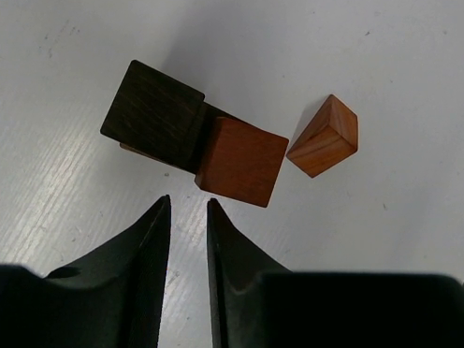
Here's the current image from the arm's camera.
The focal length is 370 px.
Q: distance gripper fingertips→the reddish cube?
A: around 2.8 cm
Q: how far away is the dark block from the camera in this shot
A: around 13.5 cm
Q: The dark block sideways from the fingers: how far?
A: left 1.1 cm
